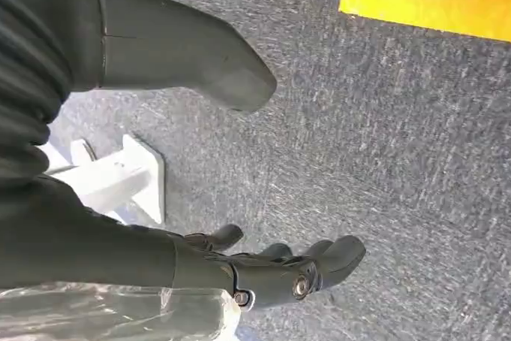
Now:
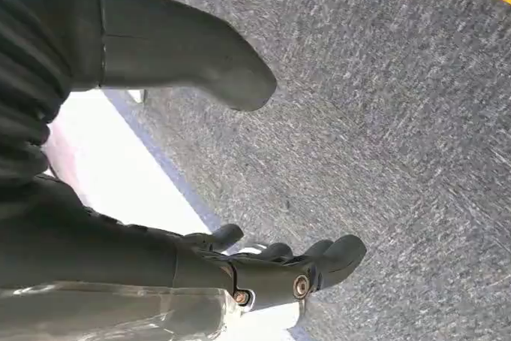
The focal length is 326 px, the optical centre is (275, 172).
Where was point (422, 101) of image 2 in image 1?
[449, 152]
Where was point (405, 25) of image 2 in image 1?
[408, 86]
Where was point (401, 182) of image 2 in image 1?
[454, 243]
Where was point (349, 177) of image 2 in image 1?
[393, 251]
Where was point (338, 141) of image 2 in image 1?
[371, 215]
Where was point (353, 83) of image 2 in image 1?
[371, 153]
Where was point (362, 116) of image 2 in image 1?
[390, 183]
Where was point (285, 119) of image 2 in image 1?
[309, 206]
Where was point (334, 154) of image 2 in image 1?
[370, 230]
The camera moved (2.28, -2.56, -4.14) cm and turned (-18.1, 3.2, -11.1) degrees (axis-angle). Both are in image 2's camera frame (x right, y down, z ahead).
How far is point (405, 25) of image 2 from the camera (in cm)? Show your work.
Match in image 1: (408, 86)
Lens distortion: small
Without the rotation = (408, 86) rotated by (18.1, -3.2, 11.1) degrees = (429, -3)
Parallax in y = -3 - 25 = -28 px
Pixels from centre = -3 - 172 = -175 px
Depth = (focal length * move down - pixels from centre * move ahead) / parallax = (326 * (-2.56) - (-175) * (-4.14)) / (-28) = (-834.56 - 724.5) / (-28) = -1559.06 / (-28) = 55.7 cm
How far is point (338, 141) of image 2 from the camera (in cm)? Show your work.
Match in image 1: (371, 215)
Lens distortion: small
Without the rotation = (371, 215) rotated by (18.1, -3.2, 11.1) degrees = (352, 128)
Parallax in x = 352 - 338 = 14 px
Pixels from centre = 352 - 275 = 77 px
Depth = (focal length * move right - pixels from centre * move ahead) / parallax = (326 * 2.28 - 77 * (-4.14)) / 14 = (743.28 - (-318.78)) / 14 = 1062.06 / 14 = 75.9 cm
